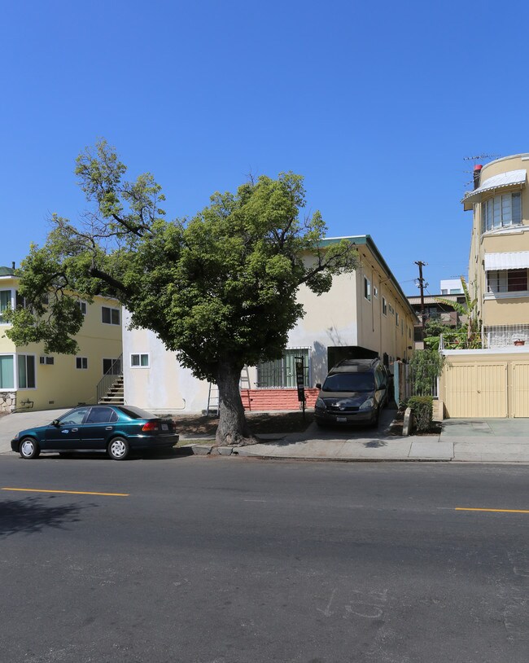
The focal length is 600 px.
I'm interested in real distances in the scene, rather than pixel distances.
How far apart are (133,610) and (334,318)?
708 inches

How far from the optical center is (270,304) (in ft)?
49.2

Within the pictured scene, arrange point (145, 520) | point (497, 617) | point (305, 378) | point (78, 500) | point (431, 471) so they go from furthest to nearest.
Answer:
point (305, 378)
point (431, 471)
point (78, 500)
point (145, 520)
point (497, 617)

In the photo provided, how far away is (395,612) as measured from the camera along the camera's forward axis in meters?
4.83

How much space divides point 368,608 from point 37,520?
5252 mm

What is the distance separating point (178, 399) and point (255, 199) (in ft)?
35.9

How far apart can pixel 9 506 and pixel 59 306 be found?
9.46 meters

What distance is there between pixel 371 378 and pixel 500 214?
32.0ft

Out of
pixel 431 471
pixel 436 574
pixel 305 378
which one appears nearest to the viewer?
pixel 436 574

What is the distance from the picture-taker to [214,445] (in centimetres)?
1644

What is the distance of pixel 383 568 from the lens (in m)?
5.89

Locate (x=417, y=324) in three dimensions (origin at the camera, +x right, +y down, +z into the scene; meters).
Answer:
(16.37, -0.74, 63.81)

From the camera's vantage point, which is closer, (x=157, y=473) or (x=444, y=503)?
(x=444, y=503)

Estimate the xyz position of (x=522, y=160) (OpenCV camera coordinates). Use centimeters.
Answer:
(1010, -669, 2325)

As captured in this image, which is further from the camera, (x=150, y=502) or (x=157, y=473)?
(x=157, y=473)

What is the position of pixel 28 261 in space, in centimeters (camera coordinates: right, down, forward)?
(-642, -189, 1616)

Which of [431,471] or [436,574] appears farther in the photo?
[431,471]

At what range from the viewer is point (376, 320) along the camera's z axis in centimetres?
2838

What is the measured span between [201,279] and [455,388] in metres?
9.76

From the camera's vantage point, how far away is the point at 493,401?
19453 mm

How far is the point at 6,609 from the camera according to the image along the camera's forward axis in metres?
5.12

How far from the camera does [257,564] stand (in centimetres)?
615

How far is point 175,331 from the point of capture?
14.9m
